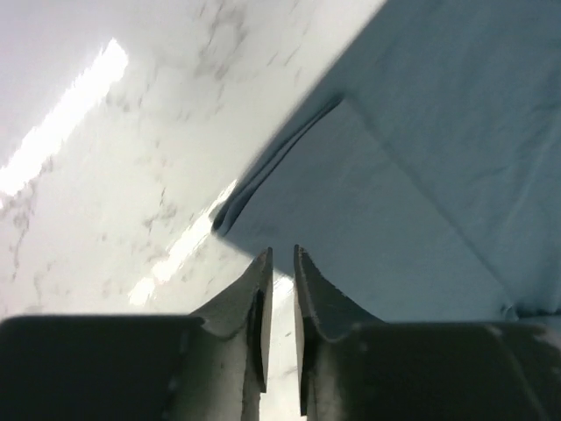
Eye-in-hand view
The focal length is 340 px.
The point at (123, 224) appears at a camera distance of 24.0 cm.
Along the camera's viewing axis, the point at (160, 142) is 22.7 cm out.
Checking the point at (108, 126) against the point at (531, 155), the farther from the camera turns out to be the point at (531, 155).
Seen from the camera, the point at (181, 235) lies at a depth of 25.7 cm.
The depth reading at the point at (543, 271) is 43.6 cm.
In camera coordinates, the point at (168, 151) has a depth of 23.1 cm.
